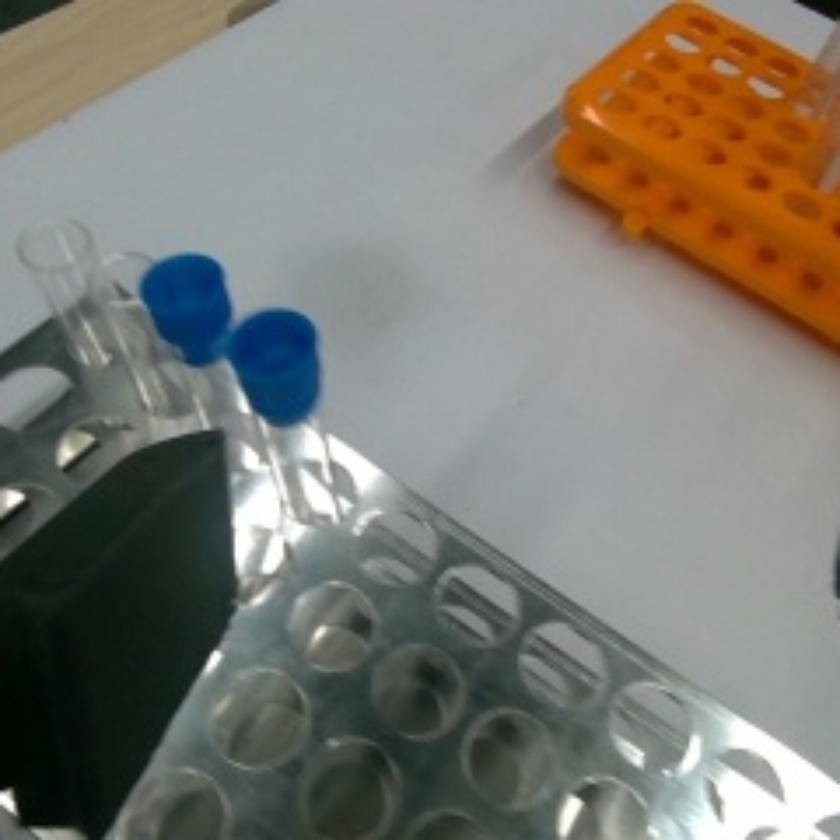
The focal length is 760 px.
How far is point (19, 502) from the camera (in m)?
0.170
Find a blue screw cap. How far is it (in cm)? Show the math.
Pixel: (274, 341)
Endpoints: (262, 311), (299, 421)
Size in pixels = sqrt((299 - 262)^2 + (421 - 311)^2) = 116 px
Physical size ≈ 2.2 cm
Distance = focal length * physical size / size in pixels = 760 * 2.2 / 116 = 14.4 cm
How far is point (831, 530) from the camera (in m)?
0.286
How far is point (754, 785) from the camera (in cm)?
16.2
